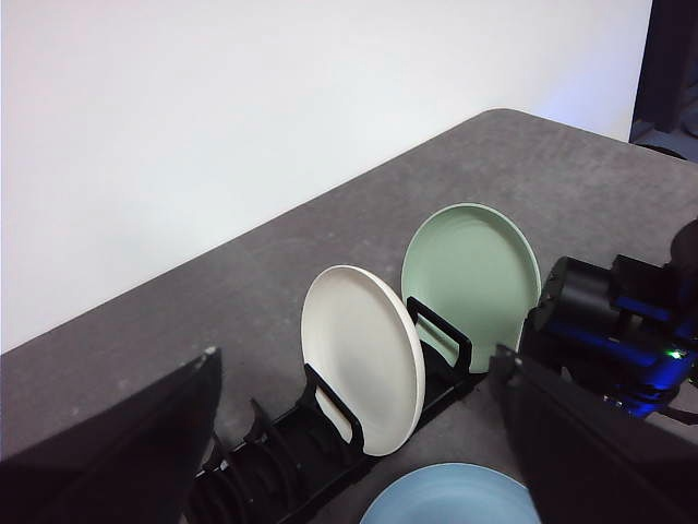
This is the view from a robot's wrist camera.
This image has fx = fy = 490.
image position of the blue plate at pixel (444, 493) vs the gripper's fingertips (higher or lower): lower
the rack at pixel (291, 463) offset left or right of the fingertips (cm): left 7
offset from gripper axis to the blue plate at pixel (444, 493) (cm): right 9, then down 31
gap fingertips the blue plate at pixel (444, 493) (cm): 42
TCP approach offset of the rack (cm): 30
